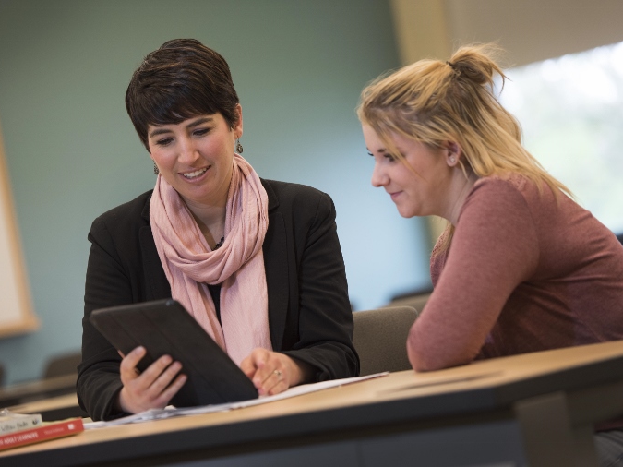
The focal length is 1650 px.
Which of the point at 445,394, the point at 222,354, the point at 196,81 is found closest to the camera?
the point at 445,394

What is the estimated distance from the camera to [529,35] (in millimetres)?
9982

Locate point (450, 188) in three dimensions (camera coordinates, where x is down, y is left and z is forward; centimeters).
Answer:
(-9, -28, 332)

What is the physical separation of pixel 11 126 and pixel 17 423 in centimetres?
785

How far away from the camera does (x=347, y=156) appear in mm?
11035

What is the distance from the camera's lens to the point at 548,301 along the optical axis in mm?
3081

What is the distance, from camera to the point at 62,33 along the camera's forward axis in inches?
422

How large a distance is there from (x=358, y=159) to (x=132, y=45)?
1682 millimetres

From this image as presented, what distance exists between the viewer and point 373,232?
36.3ft

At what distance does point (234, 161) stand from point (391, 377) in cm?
159

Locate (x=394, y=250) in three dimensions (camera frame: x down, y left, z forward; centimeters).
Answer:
(11, -56, 1112)

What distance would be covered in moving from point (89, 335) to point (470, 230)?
1327 millimetres

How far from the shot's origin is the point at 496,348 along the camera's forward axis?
10.5ft

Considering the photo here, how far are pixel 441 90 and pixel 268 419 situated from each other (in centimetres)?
116

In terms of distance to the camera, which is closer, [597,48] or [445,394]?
[445,394]

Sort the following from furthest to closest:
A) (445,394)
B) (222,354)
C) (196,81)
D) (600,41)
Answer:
(600,41) > (196,81) > (222,354) > (445,394)

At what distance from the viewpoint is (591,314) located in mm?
3072

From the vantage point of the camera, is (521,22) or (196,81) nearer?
(196,81)

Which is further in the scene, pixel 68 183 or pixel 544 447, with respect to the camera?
pixel 68 183

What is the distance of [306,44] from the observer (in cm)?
1104

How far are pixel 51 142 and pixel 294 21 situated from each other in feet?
5.94

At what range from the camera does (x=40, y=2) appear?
35.3 feet

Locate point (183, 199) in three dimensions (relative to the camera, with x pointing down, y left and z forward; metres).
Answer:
(-0.09, 0.34, 4.38)
